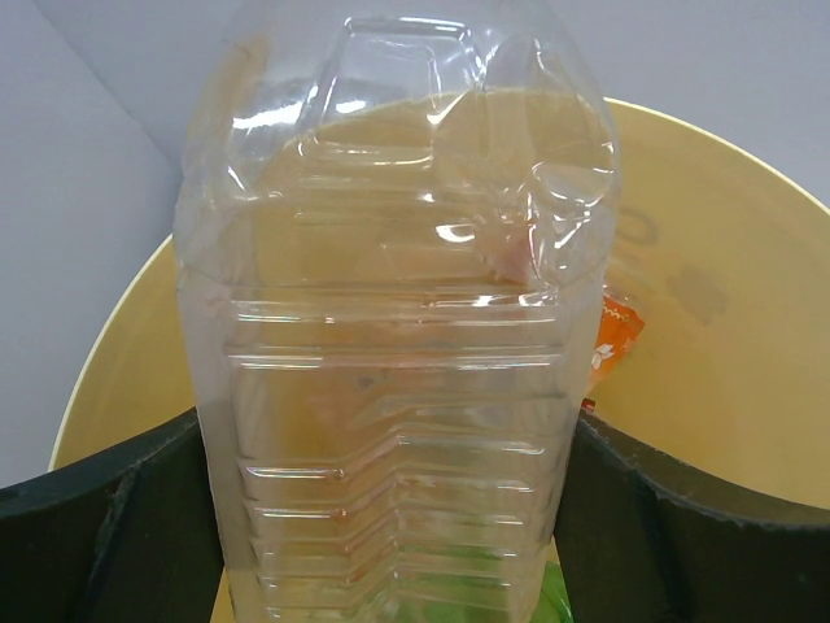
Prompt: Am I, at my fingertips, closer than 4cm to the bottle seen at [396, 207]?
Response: nope

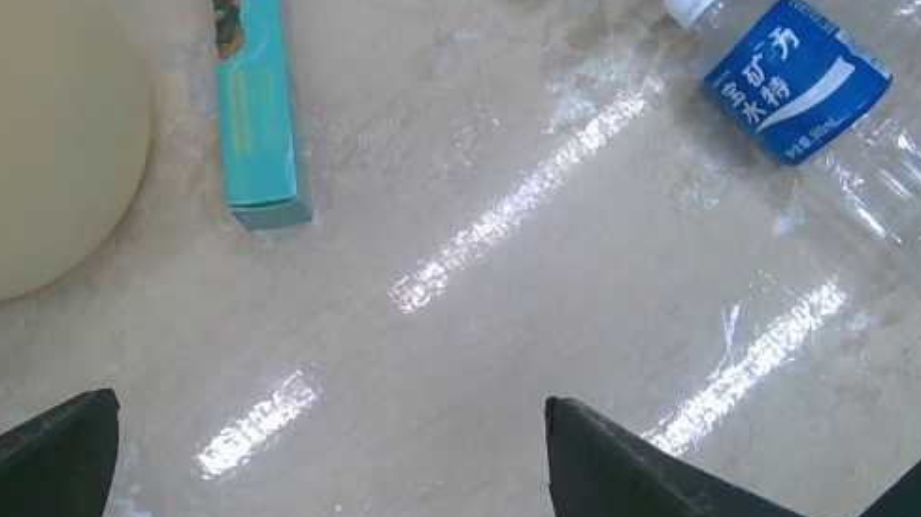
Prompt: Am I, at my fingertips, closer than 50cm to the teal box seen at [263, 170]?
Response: yep

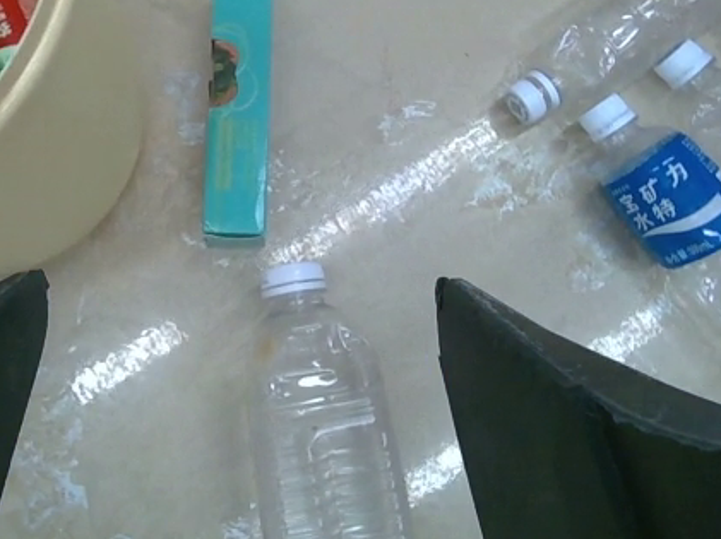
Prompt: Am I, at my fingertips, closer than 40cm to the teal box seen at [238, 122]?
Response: yep

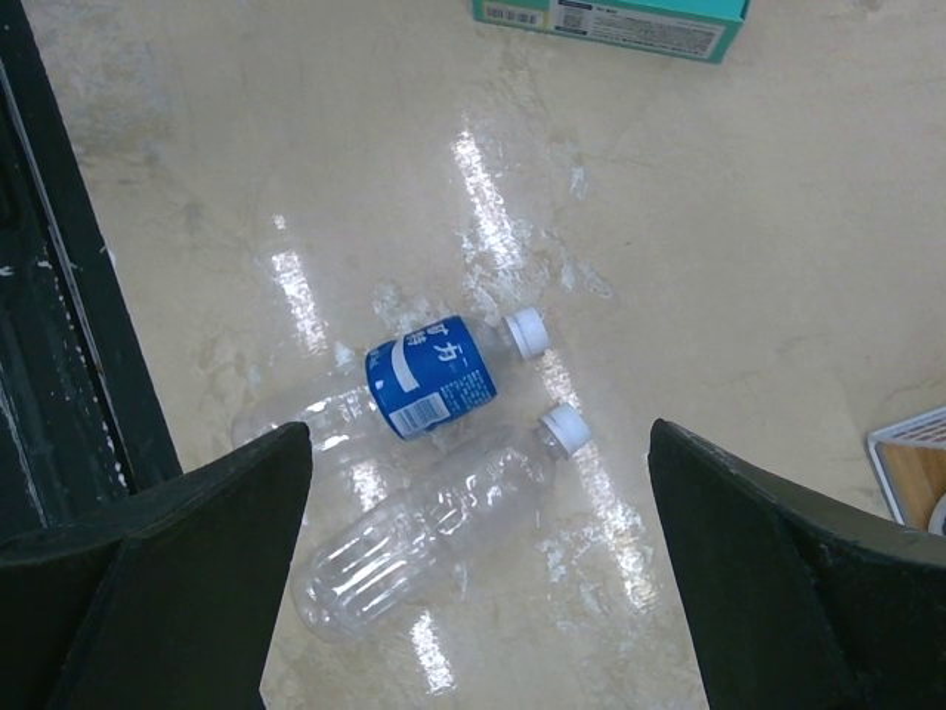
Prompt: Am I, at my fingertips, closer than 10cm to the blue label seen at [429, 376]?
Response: nope

